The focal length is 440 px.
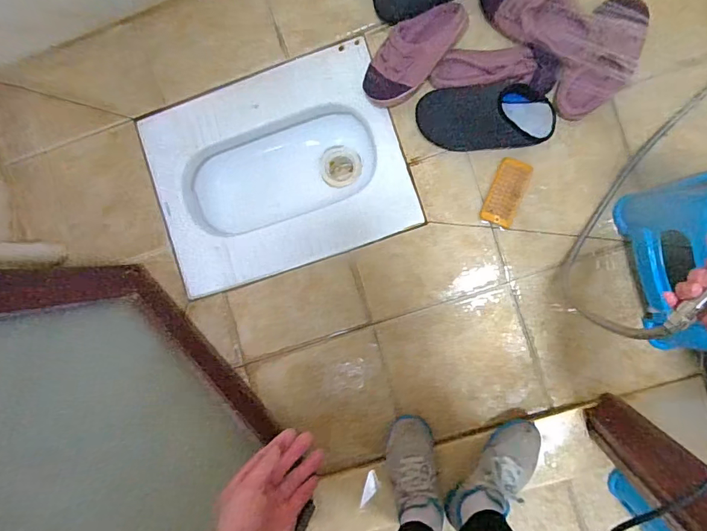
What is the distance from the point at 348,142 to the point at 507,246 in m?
0.451

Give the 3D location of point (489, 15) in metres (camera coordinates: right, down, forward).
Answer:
(0.277, -0.506, 0.874)

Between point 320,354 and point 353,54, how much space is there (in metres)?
0.638

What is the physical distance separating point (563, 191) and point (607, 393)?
40.3cm

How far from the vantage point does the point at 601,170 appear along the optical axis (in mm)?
843

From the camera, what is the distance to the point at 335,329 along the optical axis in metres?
0.943

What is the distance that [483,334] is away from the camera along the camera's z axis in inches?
34.04

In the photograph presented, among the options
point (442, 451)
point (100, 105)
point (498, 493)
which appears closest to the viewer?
point (498, 493)

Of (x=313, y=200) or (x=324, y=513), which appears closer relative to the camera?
(x=324, y=513)

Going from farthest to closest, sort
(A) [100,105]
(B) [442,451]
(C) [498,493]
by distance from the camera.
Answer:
(A) [100,105] > (B) [442,451] > (C) [498,493]

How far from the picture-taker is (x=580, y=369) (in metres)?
0.844

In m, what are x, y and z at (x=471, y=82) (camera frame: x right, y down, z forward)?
(0.230, -0.356, 0.842)

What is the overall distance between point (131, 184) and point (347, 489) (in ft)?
2.620

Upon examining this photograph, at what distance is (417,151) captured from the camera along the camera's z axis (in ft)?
2.976

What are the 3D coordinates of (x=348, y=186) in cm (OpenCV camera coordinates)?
(-0.9, -19.0, 106.3)

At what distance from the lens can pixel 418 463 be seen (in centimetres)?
83.0

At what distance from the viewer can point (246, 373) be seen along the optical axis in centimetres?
96.5

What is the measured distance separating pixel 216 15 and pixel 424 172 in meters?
0.518

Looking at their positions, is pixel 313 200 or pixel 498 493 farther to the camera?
pixel 313 200

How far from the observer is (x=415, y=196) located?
91.4 cm

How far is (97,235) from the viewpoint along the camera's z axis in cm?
99.6

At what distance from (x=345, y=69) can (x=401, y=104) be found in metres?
0.154

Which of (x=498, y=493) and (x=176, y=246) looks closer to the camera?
(x=498, y=493)
